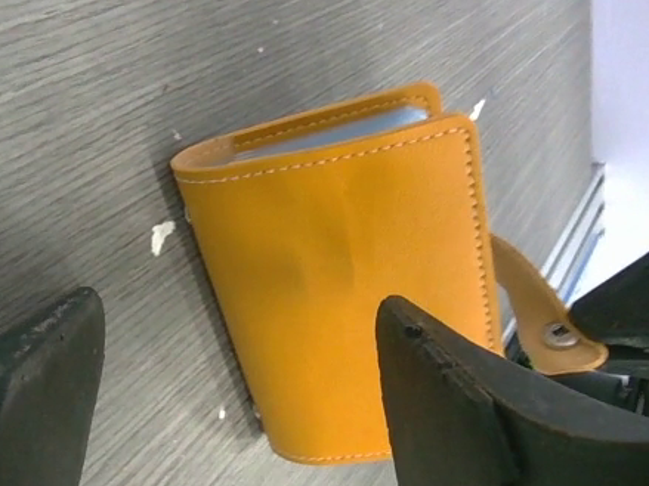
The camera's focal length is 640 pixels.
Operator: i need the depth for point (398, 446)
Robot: I'd say 13.0 centimetres.
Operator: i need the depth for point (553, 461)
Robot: I'd say 6.7 centimetres.
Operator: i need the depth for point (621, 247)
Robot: I'd say 70.1 centimetres.
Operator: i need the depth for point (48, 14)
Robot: I'd say 13.1 centimetres.
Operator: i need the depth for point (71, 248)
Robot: I'd say 14.2 centimetres.
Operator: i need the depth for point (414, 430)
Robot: I'd say 11.8 centimetres.
